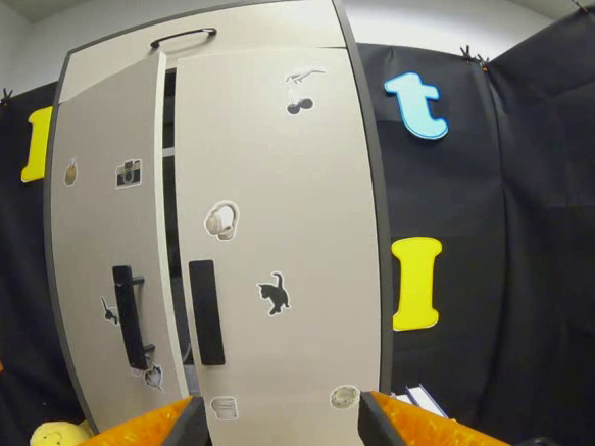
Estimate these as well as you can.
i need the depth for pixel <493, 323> 99.0 cm, roughly.
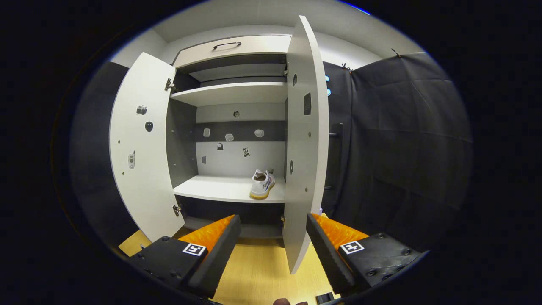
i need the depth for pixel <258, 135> 70.5 cm, roughly.
